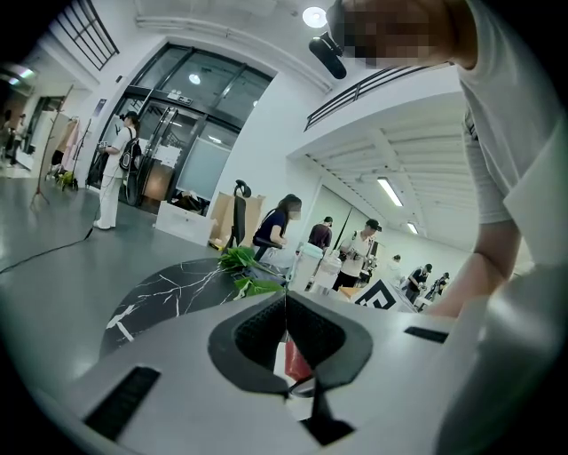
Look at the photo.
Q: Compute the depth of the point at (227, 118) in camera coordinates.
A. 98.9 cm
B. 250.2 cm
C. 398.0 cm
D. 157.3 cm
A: B
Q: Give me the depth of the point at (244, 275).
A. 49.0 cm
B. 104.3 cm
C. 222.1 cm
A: A
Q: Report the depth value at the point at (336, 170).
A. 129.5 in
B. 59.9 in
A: A
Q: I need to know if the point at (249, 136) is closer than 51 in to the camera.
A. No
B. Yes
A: A
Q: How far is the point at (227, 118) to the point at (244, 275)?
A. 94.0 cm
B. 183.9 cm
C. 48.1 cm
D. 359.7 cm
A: D
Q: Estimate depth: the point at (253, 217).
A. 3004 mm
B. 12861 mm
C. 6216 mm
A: A
